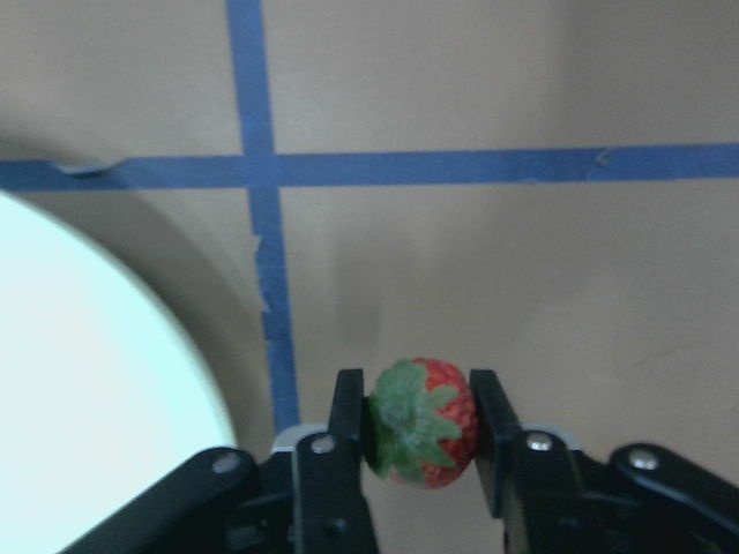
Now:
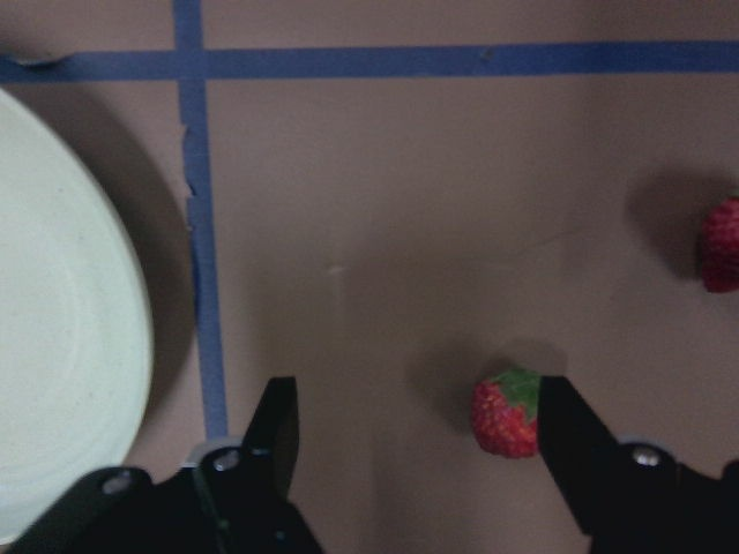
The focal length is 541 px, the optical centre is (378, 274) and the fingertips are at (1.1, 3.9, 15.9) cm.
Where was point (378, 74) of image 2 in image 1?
[478, 180]
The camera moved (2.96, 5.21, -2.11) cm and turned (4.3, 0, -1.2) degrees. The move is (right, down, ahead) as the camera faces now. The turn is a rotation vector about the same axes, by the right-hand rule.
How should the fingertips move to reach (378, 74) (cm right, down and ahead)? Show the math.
Same point in image 1: (478, 180)
Lens distortion: small
With the camera's turn undone = (478, 180) rotated by (-4.3, 0, 1.2) degrees = (479, 223)
Shift in y = 223 - 74 = 149 px
Pixels from centre = 223 - 274 = -51 px
Depth = (focal length * move down - pixels from centre * move ahead) / shift = (541 * 5.21 - (-51) * (-2.11)) / 149 = (2818.61 - 107.61) / 149 = 2711 / 149 = 18.2 cm
Right of the camera = (x - centre x) * depth / focal length = (378 - 378) * 18.2 / 541 = 0.0 cm
Down from the camera = (y - centre y) * depth / focal length = (74 - 274) * 18.2 / 541 = -6.7 cm
From the fingertips = (right, down, depth) - fingertips = (0.0, -6.7, 18.2) - (1.1, 3.9, 15.9) = (-1.1, -10.6, 2.3) cm
Between the fingers? no
